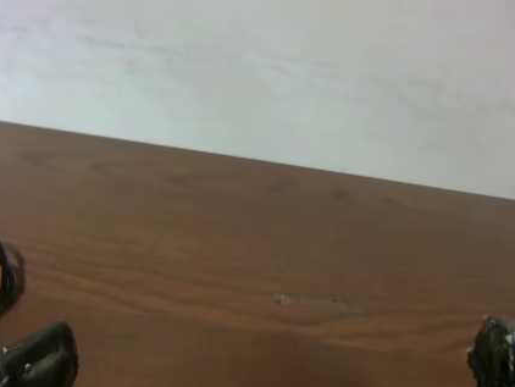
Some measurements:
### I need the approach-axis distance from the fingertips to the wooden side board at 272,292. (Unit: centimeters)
23.4

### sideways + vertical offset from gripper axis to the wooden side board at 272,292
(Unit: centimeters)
0.3 right, then 14.4 down

